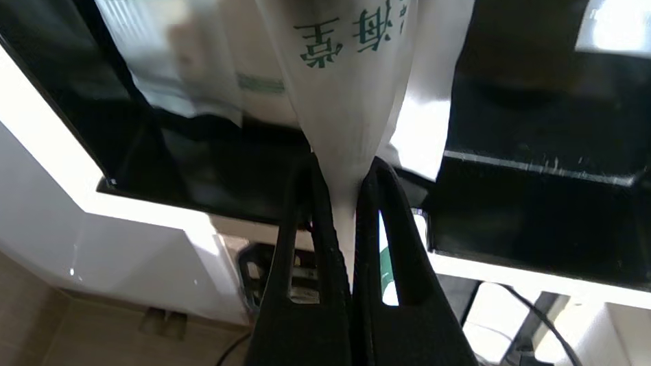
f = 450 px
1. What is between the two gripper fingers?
A white packet or wrapper with green characters on it is between the fingers.
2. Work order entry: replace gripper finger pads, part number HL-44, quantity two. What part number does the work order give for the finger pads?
HL-44
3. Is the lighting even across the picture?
No, some spots are glaringly bright while other areas are very dark.
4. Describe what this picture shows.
A black two-fingered gripper holds a white wrapper with green printed characters over a glossy black surface with a pale edge, with a tiled floor visible below.
5. how far apart the point located at column 551, row 210 and the point at column 34, row 338
Measure in m. Answer in a sentence.
From the point located at column 551, row 210 to the point at column 34, row 338 it is 1.591 metres.
